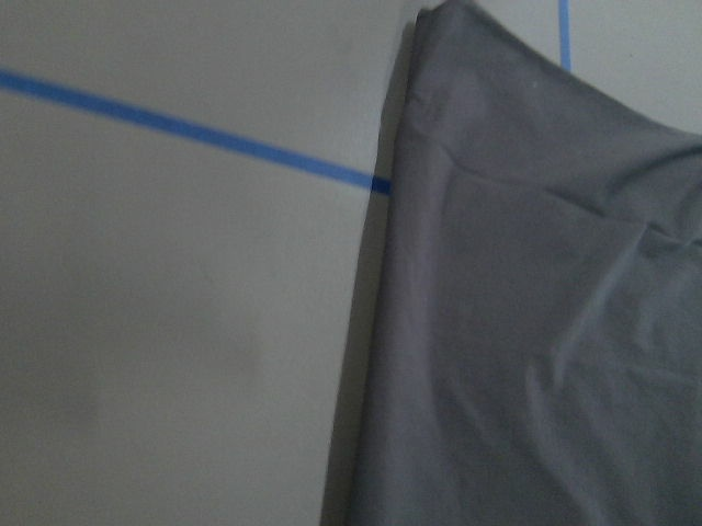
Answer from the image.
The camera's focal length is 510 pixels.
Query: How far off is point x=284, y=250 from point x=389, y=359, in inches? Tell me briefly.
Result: About 3.2 in.
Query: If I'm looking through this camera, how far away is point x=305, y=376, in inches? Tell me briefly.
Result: Approximately 10.1 in.
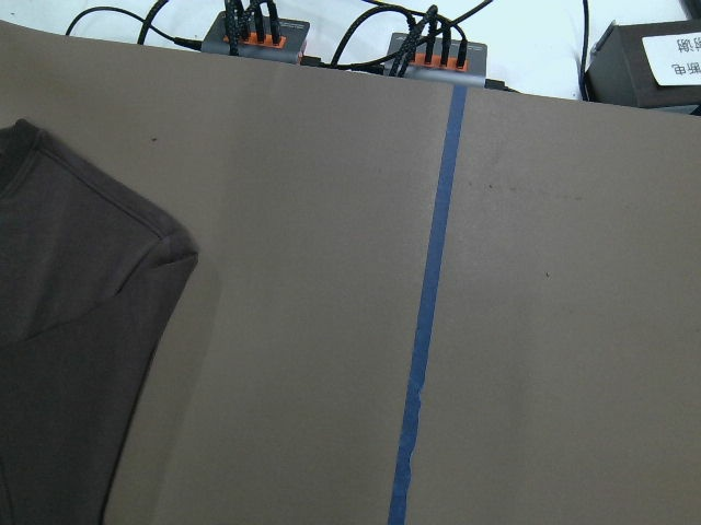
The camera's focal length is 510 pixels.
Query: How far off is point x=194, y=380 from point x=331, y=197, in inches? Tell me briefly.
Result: About 6.0 in.
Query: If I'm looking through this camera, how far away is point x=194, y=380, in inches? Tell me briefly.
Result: Approximately 12.9 in.
